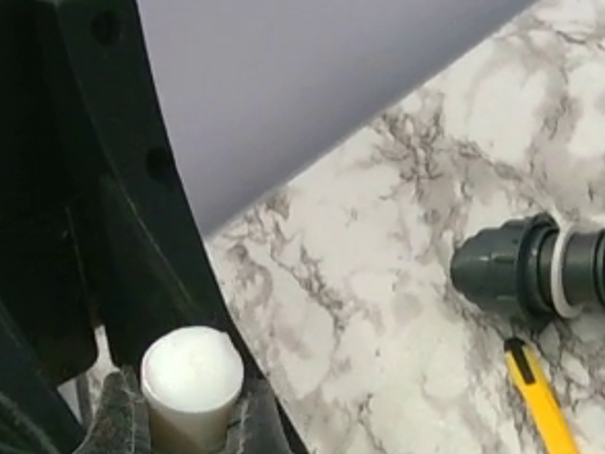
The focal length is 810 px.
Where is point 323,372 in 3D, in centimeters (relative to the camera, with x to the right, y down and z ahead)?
(1.4, 10.5, 57.8)

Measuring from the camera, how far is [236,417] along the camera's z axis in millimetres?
125

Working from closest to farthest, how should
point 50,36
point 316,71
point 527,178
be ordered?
point 50,36 → point 527,178 → point 316,71

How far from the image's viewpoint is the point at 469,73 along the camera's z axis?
69.7 cm

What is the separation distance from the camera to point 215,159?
75.2 centimetres

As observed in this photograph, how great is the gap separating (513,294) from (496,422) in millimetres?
79

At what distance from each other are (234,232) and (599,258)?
1.158 ft

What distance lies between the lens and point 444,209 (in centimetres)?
61.5

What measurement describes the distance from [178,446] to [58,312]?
0.287 ft

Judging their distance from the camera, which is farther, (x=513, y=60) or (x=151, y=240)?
(x=513, y=60)

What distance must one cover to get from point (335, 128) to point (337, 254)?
0.566 ft

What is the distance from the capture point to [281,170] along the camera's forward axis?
2.565ft

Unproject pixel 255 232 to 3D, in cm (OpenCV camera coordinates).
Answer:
(-4.2, 0.5, 71.3)

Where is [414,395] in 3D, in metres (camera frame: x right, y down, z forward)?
(0.072, 0.110, 0.528)

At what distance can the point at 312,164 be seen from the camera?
28.97 inches

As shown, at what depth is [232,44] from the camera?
0.69m

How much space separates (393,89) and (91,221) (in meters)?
0.61

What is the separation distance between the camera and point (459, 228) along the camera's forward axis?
59.8cm

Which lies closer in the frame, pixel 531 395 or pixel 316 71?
pixel 531 395

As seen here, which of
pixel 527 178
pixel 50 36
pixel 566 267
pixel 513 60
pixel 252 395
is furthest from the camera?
pixel 513 60

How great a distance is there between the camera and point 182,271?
17.5 centimetres

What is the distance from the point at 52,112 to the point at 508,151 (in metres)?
0.48

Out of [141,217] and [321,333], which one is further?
[321,333]
